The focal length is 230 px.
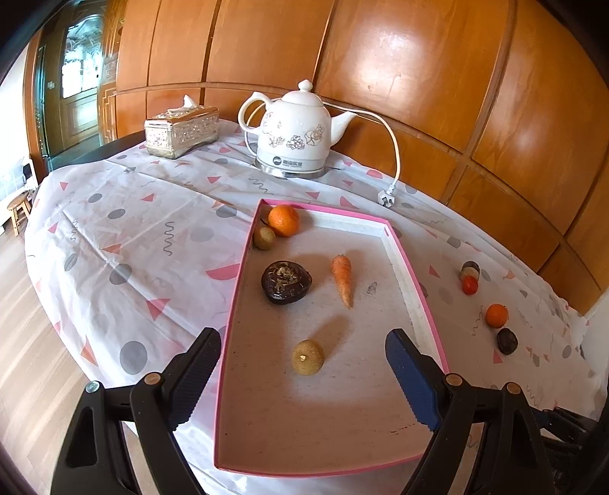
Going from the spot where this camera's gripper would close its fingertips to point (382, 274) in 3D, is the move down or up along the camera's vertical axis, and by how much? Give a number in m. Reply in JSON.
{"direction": "up", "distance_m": 0.024}

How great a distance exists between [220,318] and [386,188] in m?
0.441

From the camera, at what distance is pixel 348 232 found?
1.073 ft

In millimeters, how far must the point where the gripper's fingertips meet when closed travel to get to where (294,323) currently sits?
80

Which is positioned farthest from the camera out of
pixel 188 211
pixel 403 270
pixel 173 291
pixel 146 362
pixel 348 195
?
pixel 348 195

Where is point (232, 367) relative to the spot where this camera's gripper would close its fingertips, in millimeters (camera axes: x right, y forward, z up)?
(-55, 36, -46)

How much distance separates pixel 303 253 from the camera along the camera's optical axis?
278 millimetres

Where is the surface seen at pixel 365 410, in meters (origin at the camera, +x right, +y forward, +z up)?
(0.051, 0.159, -0.118)

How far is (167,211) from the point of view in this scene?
294 mm

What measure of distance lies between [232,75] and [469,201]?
70.8cm

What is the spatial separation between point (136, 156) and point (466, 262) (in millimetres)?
744

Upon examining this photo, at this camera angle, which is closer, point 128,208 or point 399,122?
point 128,208

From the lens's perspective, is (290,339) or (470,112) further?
(470,112)

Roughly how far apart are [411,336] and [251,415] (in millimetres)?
174

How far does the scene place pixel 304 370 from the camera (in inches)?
6.43

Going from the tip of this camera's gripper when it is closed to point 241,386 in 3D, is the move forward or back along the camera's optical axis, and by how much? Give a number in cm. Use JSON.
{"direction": "forward", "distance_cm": 2.6}

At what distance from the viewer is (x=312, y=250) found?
284mm

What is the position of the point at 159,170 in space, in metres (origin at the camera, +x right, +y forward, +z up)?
(-0.290, 0.383, 0.194)

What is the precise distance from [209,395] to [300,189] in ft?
1.139

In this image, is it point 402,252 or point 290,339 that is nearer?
point 290,339

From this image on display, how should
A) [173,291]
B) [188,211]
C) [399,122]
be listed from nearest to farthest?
[173,291], [188,211], [399,122]

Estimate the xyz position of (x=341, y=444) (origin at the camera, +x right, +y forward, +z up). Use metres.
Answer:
(0.030, 0.136, -0.135)

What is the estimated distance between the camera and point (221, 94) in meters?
0.530

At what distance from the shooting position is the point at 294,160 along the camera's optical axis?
406mm

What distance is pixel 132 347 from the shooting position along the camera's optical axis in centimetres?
15.5

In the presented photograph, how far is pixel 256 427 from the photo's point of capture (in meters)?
0.137

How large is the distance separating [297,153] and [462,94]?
1.266 ft
